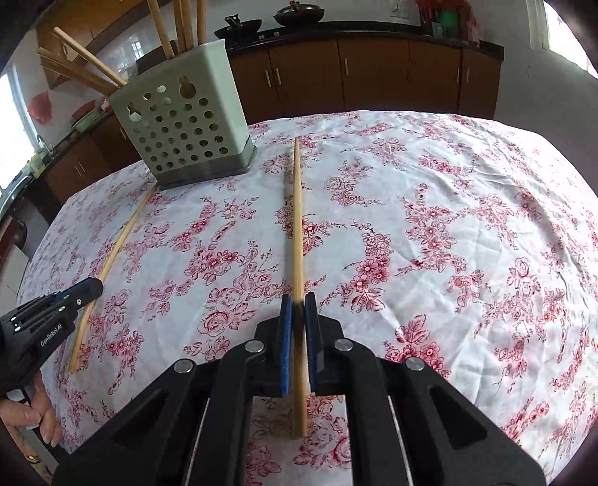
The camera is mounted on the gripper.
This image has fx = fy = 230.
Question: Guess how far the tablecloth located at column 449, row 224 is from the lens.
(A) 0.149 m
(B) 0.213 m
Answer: A

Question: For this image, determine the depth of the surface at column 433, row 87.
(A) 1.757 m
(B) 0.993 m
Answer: B

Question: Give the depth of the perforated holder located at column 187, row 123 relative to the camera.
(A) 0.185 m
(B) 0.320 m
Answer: A

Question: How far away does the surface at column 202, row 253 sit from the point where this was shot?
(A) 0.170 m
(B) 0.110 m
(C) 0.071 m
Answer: A

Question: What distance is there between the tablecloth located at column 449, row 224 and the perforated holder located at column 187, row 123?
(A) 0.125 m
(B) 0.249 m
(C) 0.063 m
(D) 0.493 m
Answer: B

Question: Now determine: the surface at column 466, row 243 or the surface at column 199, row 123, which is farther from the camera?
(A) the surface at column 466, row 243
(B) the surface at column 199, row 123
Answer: B

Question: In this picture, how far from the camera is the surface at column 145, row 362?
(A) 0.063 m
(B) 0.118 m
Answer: B

